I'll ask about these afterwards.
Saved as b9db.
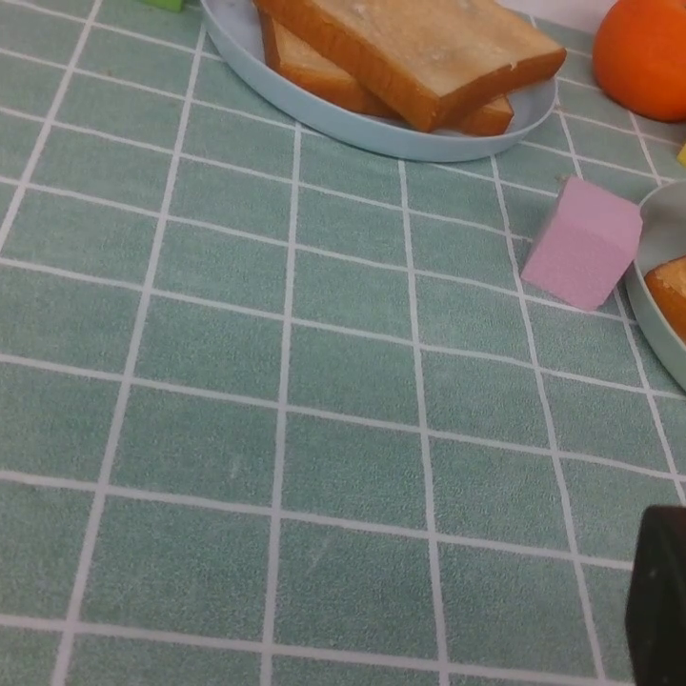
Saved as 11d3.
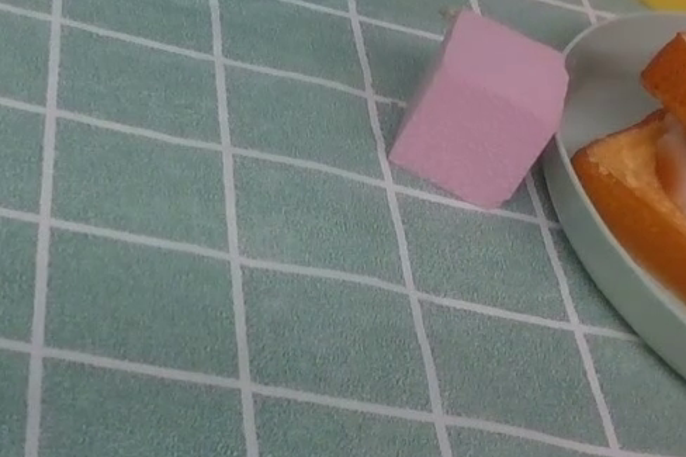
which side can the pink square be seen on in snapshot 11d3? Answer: right
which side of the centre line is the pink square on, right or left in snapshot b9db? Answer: right
